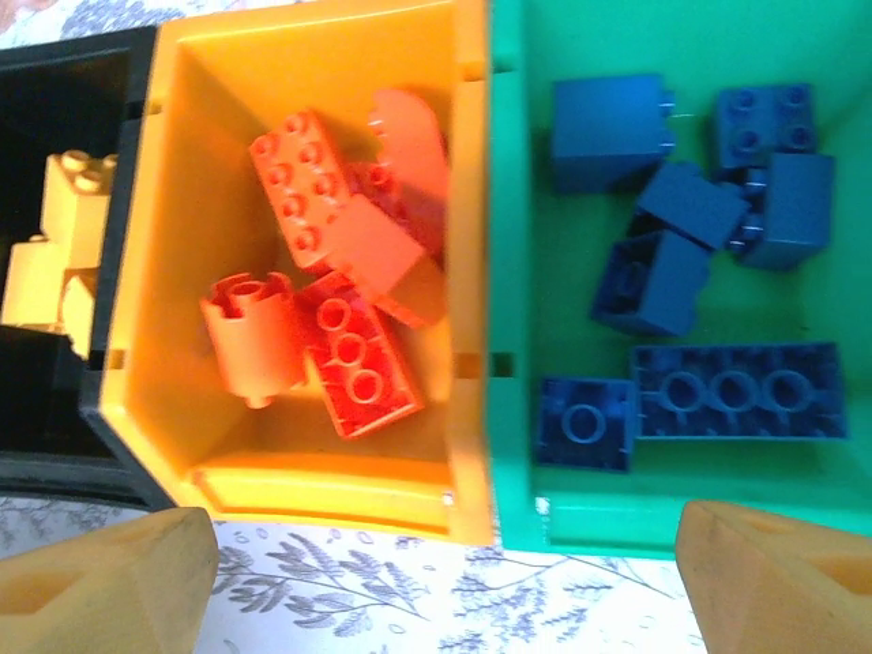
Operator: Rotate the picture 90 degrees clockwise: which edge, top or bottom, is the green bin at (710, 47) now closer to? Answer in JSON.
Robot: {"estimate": "bottom"}
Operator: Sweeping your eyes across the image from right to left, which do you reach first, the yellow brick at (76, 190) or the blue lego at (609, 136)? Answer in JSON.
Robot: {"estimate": "the blue lego"}
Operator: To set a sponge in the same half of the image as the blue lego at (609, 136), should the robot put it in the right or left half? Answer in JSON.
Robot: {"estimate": "right"}
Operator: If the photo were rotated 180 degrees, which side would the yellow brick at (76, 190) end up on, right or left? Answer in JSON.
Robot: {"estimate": "right"}
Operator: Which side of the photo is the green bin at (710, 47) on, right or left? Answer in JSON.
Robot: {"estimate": "right"}
